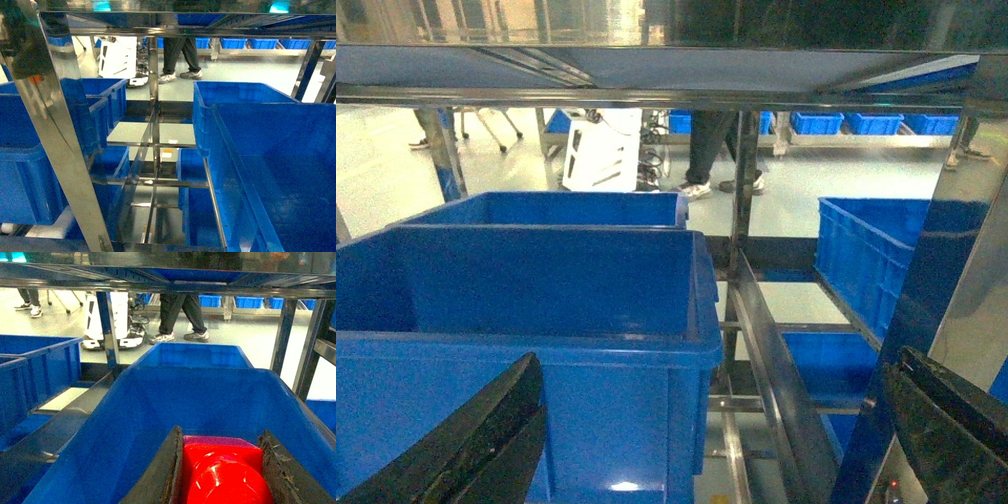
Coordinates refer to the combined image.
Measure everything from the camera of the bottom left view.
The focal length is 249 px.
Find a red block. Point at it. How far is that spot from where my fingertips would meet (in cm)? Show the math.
Where the fingertips would meet: at (217, 439), depth ≈ 10.1 cm
Red block: at (222, 485), depth ≈ 7.0 cm
Ahead = object depth - fingertip depth = 7.0 - 10.1 = -3.1 cm
Right of the fingertips ≈ -0.1 cm
Down from the fingertips ≈ 0.6 cm
Total distance = sqrt(ahead^2 + right^2 + down^2) = sqrt((-3.1)^2 + (-0.1)^2 + 0.6^2) = 3.2 cm
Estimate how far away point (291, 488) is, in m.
0.068
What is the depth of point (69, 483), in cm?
27.8
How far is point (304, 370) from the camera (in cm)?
90.2
